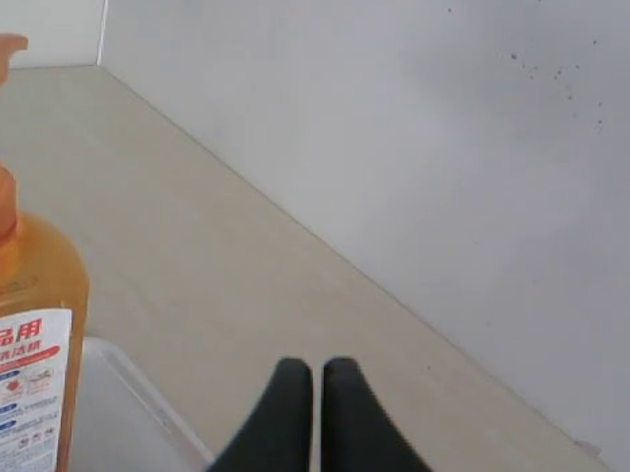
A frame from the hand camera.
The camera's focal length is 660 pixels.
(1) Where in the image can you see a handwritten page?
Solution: There isn't a handwritten page in this view.
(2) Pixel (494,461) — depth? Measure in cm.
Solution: Somewhere near 55.9 cm.
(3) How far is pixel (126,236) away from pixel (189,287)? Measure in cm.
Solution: Roughly 10.0 cm in a straight line.
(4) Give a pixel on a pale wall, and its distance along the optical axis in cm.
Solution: (467,134), 60.0 cm
